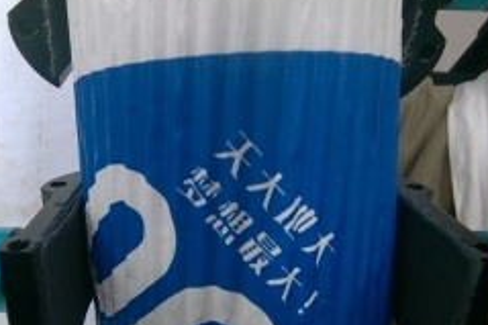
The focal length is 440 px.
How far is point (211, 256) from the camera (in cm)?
6.7
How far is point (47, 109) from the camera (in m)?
0.21
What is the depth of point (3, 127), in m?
0.21
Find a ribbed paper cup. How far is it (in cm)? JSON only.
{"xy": [235, 48], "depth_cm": 5.8}
